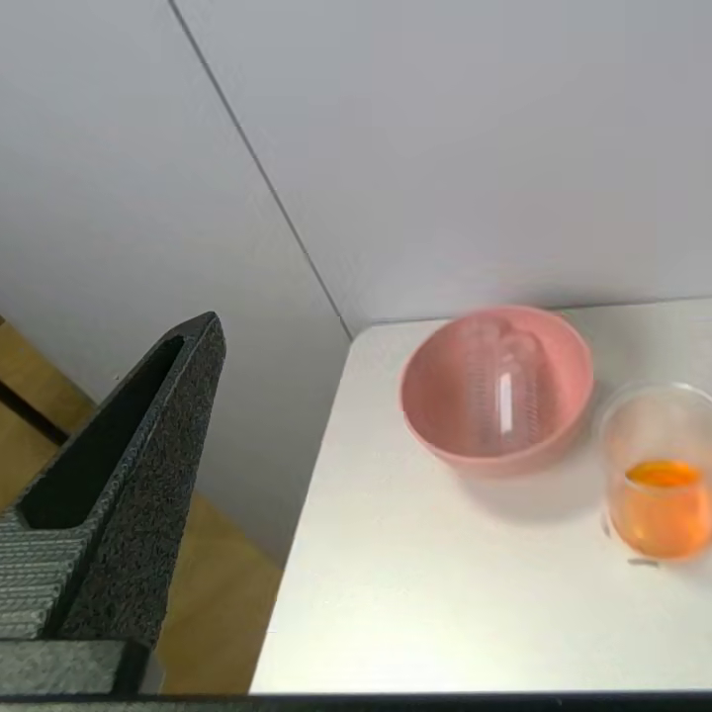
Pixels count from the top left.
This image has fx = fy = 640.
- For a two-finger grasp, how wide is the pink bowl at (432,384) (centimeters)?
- 14.9 centimeters
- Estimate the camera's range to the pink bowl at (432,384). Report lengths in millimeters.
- 536 millimeters
